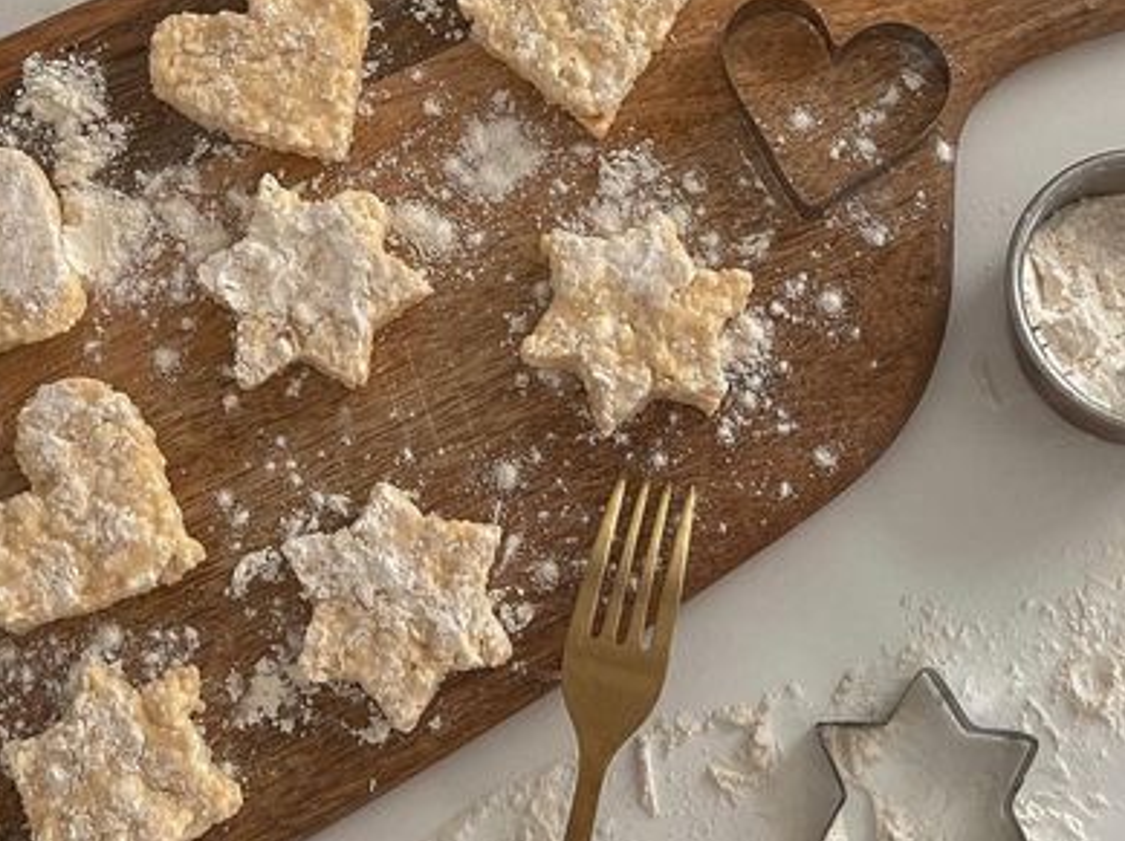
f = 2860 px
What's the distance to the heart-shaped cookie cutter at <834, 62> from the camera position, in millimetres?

~779 mm

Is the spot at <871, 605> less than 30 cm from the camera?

no

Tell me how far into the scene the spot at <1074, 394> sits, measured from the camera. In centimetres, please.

~72.1 cm

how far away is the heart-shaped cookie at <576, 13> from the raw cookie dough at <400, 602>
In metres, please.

~0.165 m

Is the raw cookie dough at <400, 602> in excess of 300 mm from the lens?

yes

